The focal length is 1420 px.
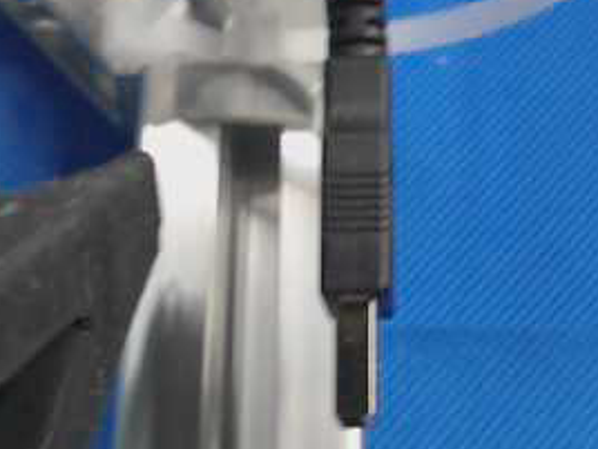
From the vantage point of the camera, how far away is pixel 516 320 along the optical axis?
8.36 inches

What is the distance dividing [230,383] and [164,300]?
0.045ft

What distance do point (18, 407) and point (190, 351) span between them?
0.178 feet

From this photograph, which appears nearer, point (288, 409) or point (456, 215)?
point (288, 409)

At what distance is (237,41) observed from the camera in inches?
7.44

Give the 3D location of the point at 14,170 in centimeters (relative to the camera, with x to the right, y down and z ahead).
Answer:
(-4.3, -0.8, 21.9)

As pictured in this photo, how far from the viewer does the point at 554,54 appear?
233mm

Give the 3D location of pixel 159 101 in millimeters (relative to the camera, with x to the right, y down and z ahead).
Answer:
(-19, -16, 191)

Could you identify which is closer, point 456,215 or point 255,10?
point 255,10

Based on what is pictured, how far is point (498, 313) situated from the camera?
0.213 m

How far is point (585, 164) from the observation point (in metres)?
0.224

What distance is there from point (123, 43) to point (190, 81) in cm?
1.1

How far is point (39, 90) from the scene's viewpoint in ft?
0.739

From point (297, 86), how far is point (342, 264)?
4.4 cm

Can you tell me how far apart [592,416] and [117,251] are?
0.092 m

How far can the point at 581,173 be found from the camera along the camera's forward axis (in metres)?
0.224

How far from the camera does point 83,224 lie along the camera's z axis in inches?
5.10

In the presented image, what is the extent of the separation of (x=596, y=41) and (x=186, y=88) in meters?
0.080

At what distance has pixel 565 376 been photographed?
209 mm

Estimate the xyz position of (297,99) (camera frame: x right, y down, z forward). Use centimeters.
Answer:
(0.0, -1.6, 18.7)
